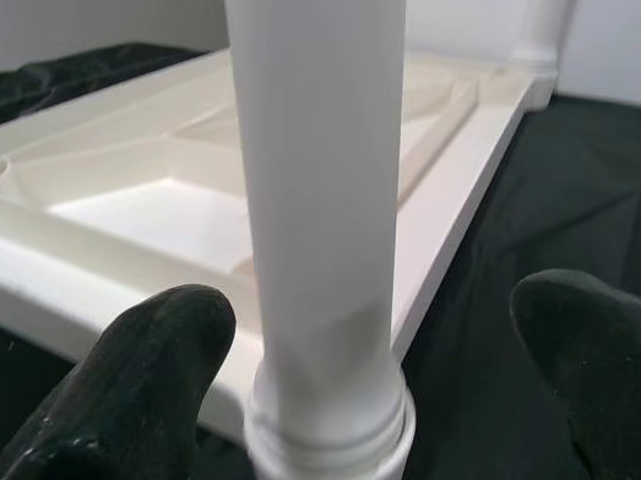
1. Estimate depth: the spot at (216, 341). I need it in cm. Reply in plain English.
From where the picture was taken, the spot at (216, 341) is about 8.9 centimeters away.
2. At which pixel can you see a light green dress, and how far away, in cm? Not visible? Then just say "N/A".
N/A
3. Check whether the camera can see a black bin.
No.
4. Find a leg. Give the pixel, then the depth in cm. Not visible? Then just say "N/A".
(321, 203), 9.3 centimeters
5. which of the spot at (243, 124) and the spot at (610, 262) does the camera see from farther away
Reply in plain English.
In terms of distance to the camera, between the spot at (243, 124) and the spot at (610, 262) the larger belongs to the spot at (610, 262).
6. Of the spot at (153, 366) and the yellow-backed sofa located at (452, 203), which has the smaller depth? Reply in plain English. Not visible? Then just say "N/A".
N/A
